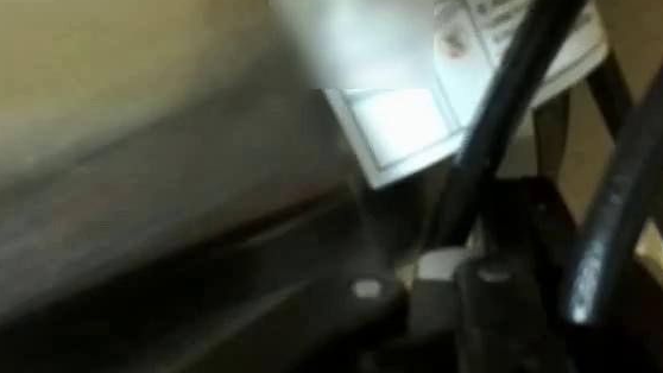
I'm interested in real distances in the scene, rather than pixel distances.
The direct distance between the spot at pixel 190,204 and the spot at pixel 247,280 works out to 18 millimetres.
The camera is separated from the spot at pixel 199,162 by 133 millimetres.
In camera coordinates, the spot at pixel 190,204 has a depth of 133 millimetres.
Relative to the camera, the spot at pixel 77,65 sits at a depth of 123 millimetres.
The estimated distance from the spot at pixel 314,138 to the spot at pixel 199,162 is 21 millimetres.
